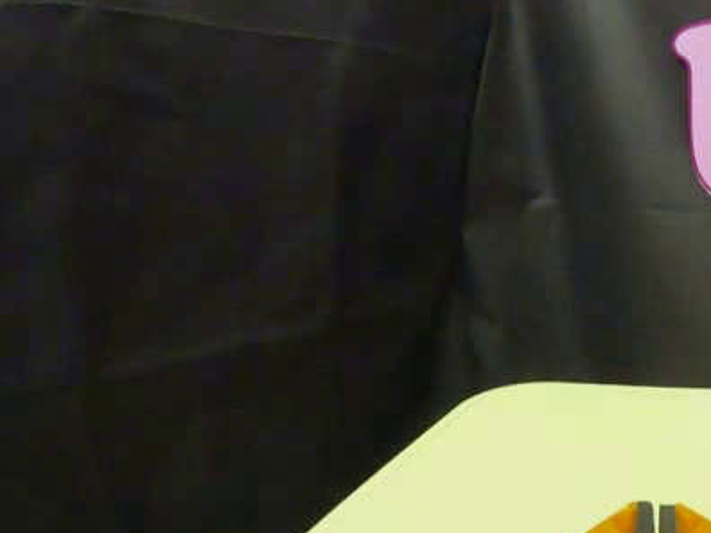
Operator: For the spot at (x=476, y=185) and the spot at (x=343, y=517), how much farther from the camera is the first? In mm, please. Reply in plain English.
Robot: The distance from the camera to the spot at (x=476, y=185) minus the distance to the spot at (x=343, y=517) comes out to 691 millimetres.
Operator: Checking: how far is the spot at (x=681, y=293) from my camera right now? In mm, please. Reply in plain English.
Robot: Measured from the camera, the spot at (x=681, y=293) is 628 millimetres away.
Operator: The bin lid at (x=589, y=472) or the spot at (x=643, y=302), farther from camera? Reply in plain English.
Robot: Comparing how far the bin lid at (x=589, y=472) and the spot at (x=643, y=302) are from the camera, the farther is the spot at (x=643, y=302).
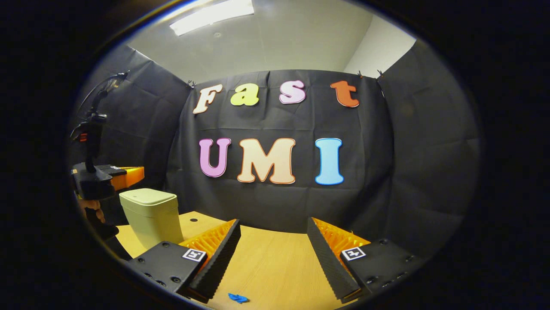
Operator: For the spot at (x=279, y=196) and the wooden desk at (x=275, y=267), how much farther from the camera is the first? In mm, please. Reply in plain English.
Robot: The distance from the camera to the spot at (x=279, y=196) minus the distance to the wooden desk at (x=275, y=267) comes out to 349 millimetres.
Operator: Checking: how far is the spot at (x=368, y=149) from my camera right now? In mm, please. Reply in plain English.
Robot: Measured from the camera, the spot at (x=368, y=149) is 665 millimetres away.
